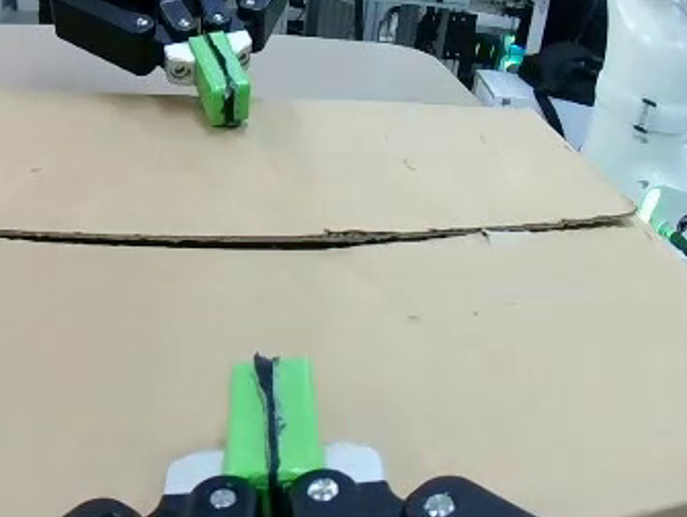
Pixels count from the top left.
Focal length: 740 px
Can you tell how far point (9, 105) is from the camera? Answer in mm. 294 mm
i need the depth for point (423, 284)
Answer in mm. 226 mm
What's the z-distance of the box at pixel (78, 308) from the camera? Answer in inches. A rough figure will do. 7 in
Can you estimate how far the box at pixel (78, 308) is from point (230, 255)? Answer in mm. 55 mm
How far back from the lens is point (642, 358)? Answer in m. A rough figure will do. 0.20 m
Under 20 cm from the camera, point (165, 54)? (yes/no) no
